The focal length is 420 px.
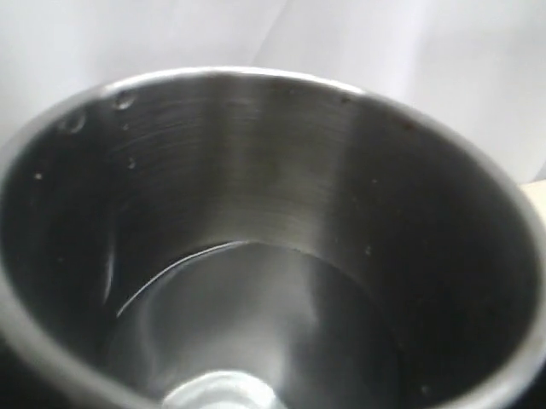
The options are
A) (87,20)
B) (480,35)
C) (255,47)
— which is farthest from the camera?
(480,35)

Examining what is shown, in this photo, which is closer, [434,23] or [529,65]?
[434,23]

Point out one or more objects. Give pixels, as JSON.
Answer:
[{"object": "steel cup", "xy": [257, 214]}]

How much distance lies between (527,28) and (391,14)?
10.7 cm

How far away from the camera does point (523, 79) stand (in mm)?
296

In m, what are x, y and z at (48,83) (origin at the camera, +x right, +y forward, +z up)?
(-0.098, 0.185, 0.045)

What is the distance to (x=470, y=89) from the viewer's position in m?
0.283

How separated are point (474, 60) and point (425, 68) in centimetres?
3.7

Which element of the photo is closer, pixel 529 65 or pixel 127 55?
pixel 127 55

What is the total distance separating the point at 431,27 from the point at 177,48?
5.67 inches

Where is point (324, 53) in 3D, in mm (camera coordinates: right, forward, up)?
(28, 226, 71)

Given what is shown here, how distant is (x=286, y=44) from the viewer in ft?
0.705

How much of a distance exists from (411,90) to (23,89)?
0.696ft

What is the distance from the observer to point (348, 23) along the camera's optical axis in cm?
22.0

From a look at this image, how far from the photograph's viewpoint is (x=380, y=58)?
241 mm

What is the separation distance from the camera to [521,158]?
354mm

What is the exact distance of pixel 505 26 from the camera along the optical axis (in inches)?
10.27

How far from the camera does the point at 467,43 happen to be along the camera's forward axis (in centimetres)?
25.8
